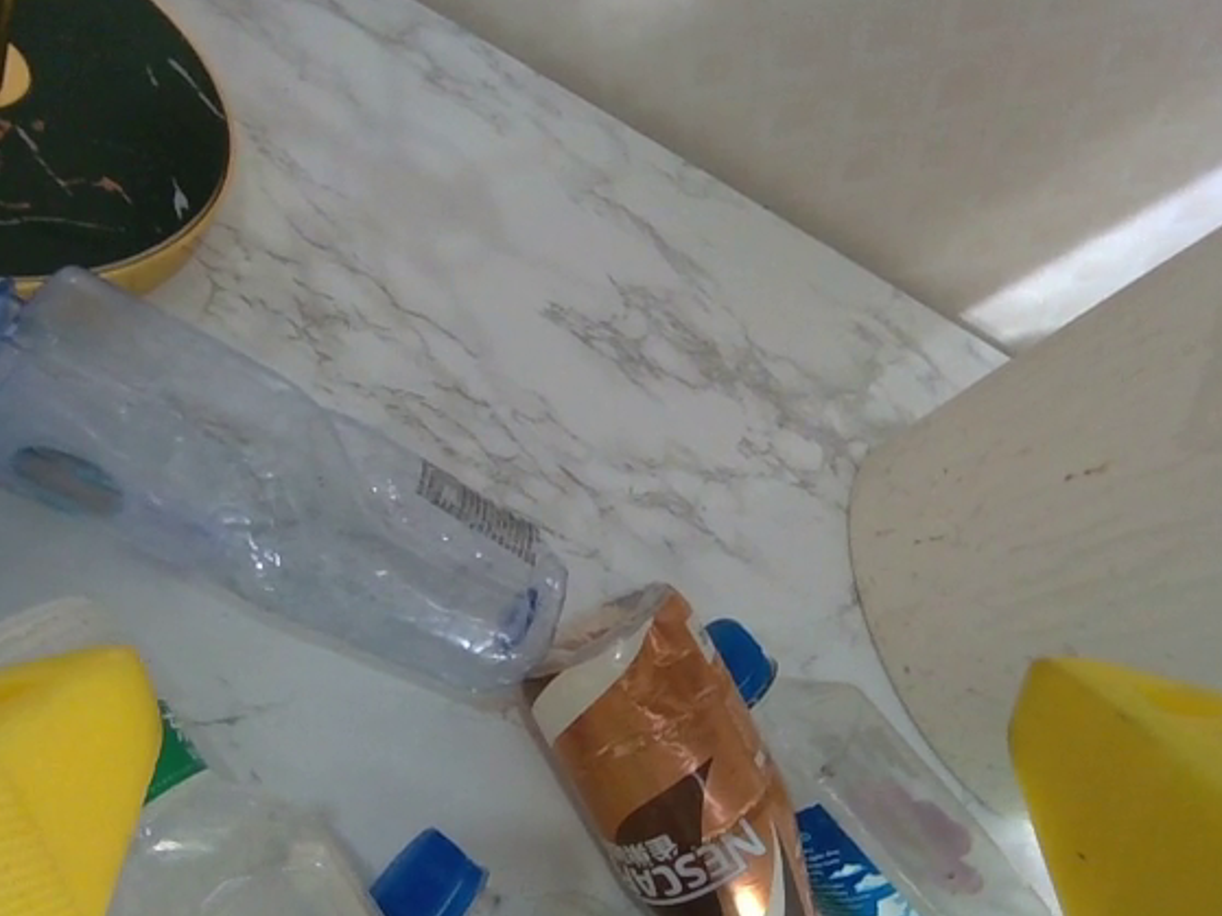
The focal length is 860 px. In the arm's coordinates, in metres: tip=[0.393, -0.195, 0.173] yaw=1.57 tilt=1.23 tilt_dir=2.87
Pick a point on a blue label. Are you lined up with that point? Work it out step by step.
Blue label: at (855, 899)
Going straight down, the gripper lands at: (246, 841)
Error right in the image ≈ 0.202 m
Error up in the image ≈ 0.007 m (measured in the arm's xy plane; from this camera angle, the point appears below the landing spot)
Image right, in the arm's axes = (cos(yaw), sin(yaw)) = (cos(1.57), sin(1.57)) = (0.001, 1.000)
Image up, in the arm's axes = (-sin(yaw), cos(yaw)) = (-1.000, 0.001)
Move = error right * image right + error up * image up = 0.202 * (0.001, 1.000) + 0.007 * (-1.000, 0.001) = (-0.007, 0.202) m
Target = tip + move = (0.393, -0.195) + (-0.007, 0.202) = (0.386, 0.007) m
Length of the move = sqrt((-0.007)^2 + 0.202^2) = 0.202 m
Lined up (within 0.02 m)? 0.202 >= 0.02, so no
